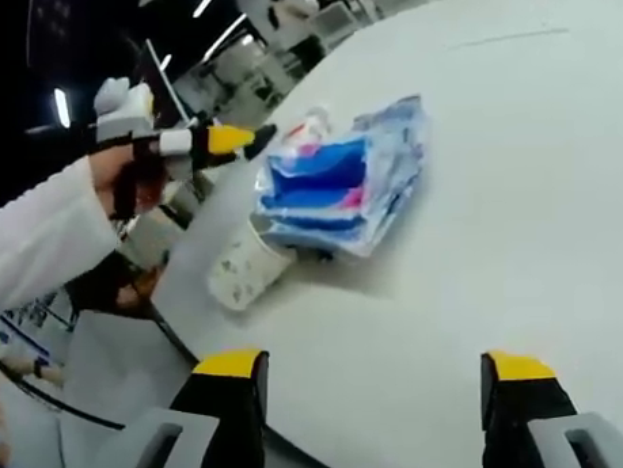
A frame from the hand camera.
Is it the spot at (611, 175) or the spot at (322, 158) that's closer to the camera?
the spot at (611, 175)

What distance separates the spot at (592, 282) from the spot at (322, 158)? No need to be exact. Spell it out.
ten inches

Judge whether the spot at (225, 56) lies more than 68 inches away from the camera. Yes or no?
yes

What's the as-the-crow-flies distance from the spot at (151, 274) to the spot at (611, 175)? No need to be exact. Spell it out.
sixty-eight inches

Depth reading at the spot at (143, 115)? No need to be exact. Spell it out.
ten inches

